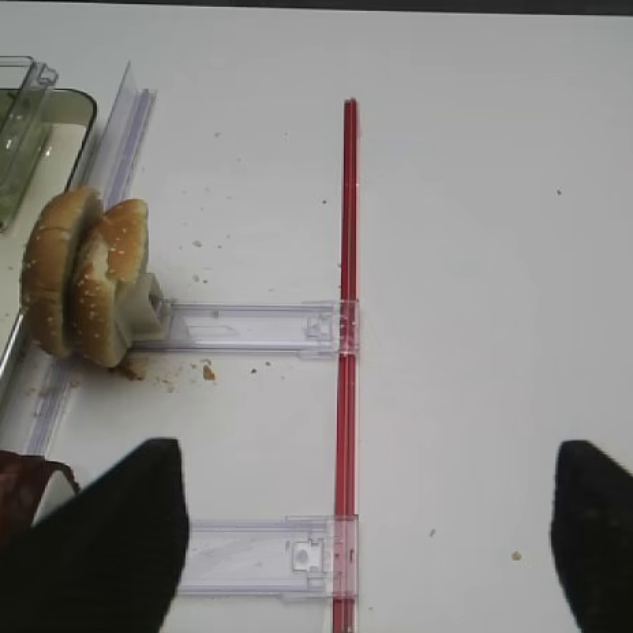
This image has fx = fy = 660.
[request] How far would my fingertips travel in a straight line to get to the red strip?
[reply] Approximately 22.1 centimetres.
